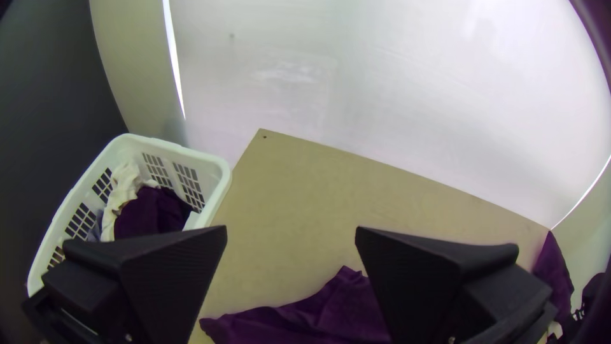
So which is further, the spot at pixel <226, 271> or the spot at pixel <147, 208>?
the spot at pixel <147, 208>

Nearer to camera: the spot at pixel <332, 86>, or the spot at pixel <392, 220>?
the spot at pixel <392, 220>

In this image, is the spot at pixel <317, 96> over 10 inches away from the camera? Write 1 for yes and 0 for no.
1

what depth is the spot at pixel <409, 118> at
19 inches

